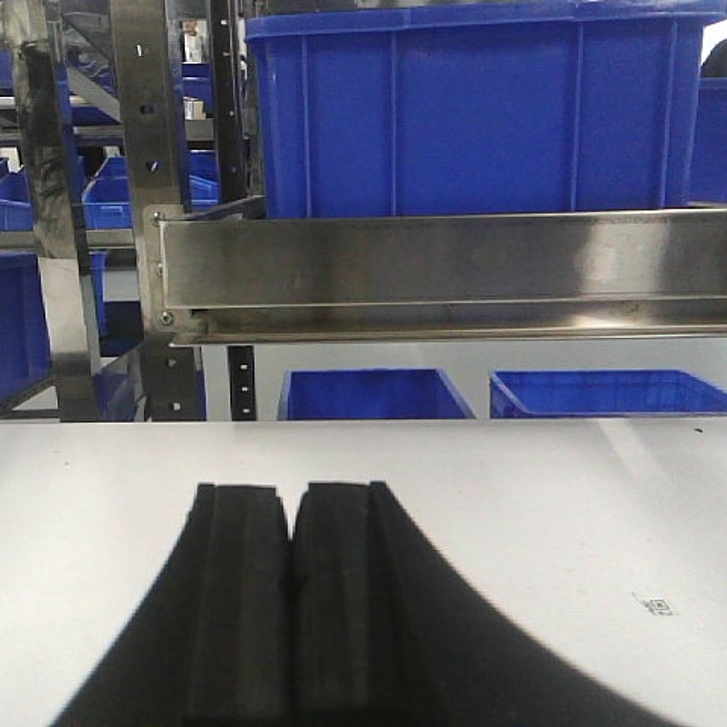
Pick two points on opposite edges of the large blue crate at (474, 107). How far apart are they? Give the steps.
True span ≈ 33.0 cm
Edge pixels: (263, 113), (696, 102)
Apparent span = √((696 − 263)² + (113 − 102)²) = 433 px
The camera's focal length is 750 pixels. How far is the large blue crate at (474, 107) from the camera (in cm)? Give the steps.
Depth = focal length × true span ÷ apparent span = 750 × 33.0 ÷ 433 = 57.2 cm
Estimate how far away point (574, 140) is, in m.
0.572
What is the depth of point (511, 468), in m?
0.560
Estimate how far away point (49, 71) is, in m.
0.640
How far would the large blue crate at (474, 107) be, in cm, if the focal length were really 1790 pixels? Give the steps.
Depth = focal length × true span ÷ apparent span = 1790 × 33.0 ÷ 433 = 136.4 cm
